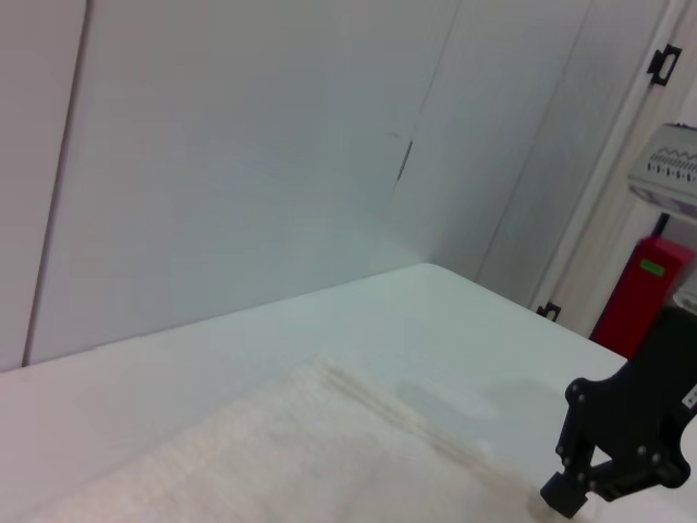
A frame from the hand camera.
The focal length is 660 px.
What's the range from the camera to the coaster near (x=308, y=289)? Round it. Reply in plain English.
I can't see the coaster here.
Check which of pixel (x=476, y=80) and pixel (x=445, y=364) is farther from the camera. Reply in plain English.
That's pixel (x=476, y=80).
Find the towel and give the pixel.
(x=272, y=459)
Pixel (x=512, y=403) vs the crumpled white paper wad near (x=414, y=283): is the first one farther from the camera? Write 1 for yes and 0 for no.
I can't answer that: there isn't a crumpled white paper wad in the photo.
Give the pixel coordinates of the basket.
The camera can't see the basket from here.
